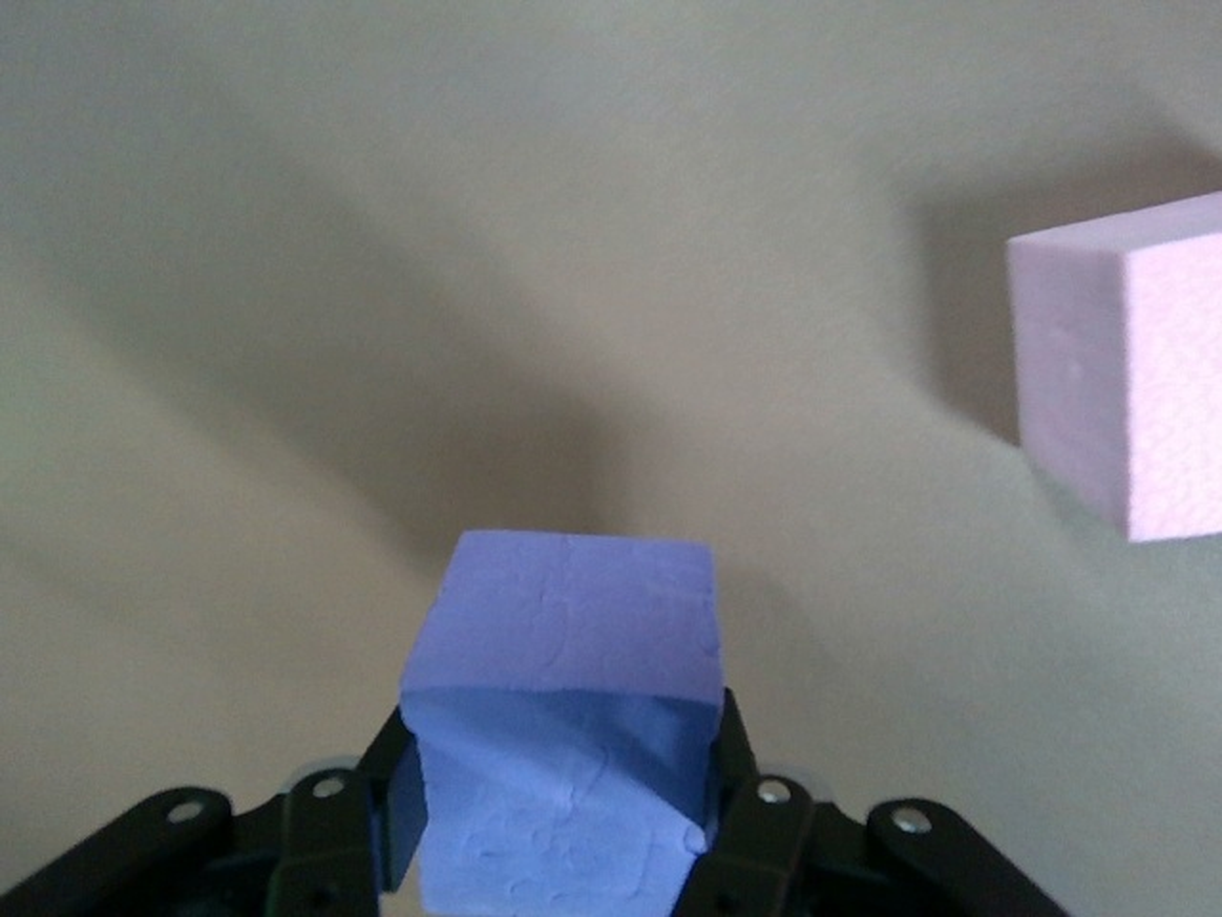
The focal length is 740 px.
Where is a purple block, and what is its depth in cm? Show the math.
Location: (562, 696)
Edges: (407, 724), (718, 724)
Size in pixels = 718 - 407 = 311 px
Physical size ≈ 5.6 cm
Depth = focal length · physical size / size in pixels = 740 · 5.6 / 311 = 13.3 cm
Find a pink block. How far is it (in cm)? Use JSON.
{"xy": [1117, 295], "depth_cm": 14.0}
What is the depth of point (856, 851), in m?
0.108
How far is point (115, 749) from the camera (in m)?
0.308
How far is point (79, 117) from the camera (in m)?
0.219
